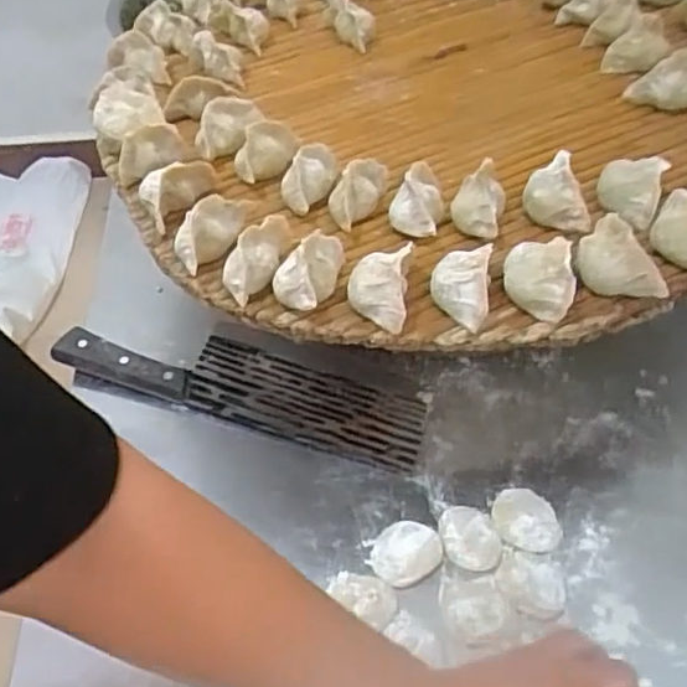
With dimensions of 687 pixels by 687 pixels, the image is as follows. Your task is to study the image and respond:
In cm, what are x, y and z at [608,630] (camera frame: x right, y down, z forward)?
(16.5, 17.9, 48.5)

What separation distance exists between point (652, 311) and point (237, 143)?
0.30 metres

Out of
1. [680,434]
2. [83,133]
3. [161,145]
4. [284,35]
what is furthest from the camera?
[83,133]

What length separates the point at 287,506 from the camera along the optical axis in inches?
21.65

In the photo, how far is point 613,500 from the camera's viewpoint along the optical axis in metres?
0.55

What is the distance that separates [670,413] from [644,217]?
190mm

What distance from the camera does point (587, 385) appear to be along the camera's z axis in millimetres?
612

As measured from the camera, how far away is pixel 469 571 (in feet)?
1.68

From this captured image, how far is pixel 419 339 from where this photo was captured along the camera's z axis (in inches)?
17.18

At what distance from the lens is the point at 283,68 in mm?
620

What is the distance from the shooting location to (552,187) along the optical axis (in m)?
0.47

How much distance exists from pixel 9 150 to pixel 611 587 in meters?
1.90

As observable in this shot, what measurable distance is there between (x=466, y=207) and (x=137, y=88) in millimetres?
266

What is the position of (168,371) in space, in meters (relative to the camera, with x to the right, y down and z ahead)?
(-0.142, 0.022, 0.597)

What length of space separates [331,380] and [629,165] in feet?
0.89

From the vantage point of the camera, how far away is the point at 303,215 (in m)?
0.49

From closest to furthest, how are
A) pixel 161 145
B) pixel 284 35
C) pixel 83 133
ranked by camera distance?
pixel 161 145
pixel 284 35
pixel 83 133

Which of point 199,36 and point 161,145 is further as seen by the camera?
point 199,36

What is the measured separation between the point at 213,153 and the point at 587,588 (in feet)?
1.27

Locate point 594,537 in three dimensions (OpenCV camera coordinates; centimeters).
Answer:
(17.1, 13.3, 52.9)

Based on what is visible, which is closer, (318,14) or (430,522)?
(430,522)

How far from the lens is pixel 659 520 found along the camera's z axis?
537mm

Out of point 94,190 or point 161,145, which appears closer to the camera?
point 161,145
